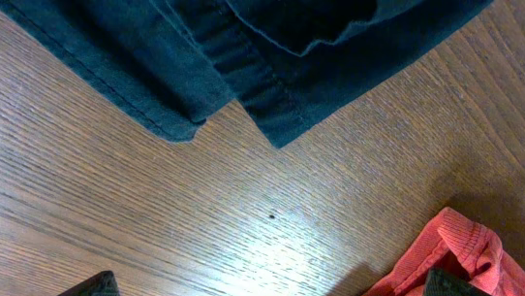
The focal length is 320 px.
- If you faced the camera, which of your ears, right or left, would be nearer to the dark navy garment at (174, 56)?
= right
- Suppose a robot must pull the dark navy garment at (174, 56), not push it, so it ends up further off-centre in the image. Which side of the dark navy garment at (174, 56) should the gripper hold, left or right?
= left
